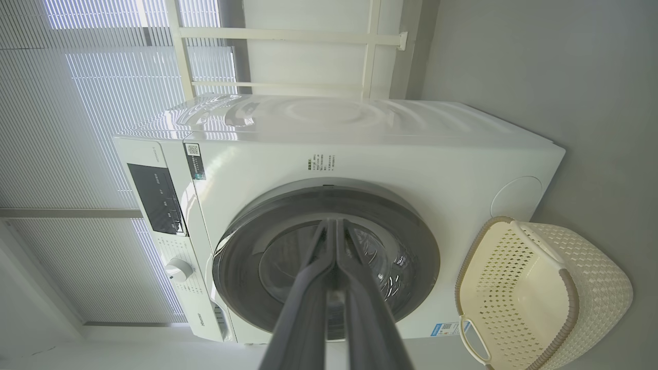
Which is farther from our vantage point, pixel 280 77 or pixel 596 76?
pixel 280 77

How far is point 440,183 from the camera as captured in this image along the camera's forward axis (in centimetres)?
47.6

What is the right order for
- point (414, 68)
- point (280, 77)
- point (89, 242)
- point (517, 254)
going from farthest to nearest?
point (89, 242) > point (280, 77) > point (414, 68) > point (517, 254)

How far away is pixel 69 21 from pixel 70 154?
68.2 cm

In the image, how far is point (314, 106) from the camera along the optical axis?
0.712 metres

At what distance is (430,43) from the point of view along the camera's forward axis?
1.027 metres

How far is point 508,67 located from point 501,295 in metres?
0.579

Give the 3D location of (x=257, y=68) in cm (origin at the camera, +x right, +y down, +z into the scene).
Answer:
(-33.5, -66.8, 121.0)

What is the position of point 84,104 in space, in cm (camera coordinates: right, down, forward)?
(-126.9, -53.4, 126.4)

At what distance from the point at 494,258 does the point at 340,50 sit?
1.107 metres

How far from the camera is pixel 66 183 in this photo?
1435 millimetres

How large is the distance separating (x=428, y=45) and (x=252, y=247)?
42.80 inches

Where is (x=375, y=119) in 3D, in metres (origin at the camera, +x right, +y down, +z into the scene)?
(0.116, -0.206, 0.600)

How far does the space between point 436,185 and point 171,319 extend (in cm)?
236.9

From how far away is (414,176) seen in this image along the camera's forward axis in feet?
1.528

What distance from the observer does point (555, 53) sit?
49.7cm

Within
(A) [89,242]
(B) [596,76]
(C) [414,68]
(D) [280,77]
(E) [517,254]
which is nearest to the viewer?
(B) [596,76]

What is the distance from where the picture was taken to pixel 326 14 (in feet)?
3.636

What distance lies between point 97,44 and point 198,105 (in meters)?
1.086

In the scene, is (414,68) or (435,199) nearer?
(435,199)

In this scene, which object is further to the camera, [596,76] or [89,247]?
[89,247]

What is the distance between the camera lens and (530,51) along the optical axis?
56.2 centimetres

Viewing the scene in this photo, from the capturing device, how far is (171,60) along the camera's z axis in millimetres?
1218
